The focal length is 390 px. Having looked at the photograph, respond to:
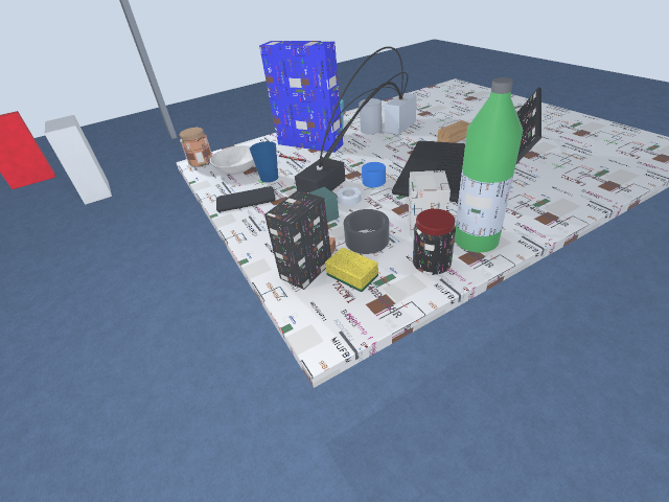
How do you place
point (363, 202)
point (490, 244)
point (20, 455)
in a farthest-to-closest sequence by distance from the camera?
point (20, 455)
point (363, 202)
point (490, 244)

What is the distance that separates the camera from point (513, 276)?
79.10 inches

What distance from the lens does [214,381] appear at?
168.6 centimetres

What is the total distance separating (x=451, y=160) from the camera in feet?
3.459

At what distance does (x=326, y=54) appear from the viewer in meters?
1.025

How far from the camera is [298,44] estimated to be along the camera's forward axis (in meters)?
1.054

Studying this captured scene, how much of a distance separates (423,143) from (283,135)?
435 mm

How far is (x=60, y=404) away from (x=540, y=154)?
2.044m

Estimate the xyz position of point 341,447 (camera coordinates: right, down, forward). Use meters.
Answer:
(0.025, 0.709, 1.420)

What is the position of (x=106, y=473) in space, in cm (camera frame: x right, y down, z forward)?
(-82.9, 80.7, 142.4)

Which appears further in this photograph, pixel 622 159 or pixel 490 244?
pixel 622 159

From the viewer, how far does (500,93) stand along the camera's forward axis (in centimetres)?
61.1

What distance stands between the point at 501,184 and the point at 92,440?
1720 millimetres

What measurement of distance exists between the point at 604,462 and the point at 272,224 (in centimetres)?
139.9

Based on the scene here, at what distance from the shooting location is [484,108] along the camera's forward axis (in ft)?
2.087

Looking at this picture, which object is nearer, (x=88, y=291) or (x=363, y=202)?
(x=363, y=202)

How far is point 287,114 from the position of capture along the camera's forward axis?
1186 mm
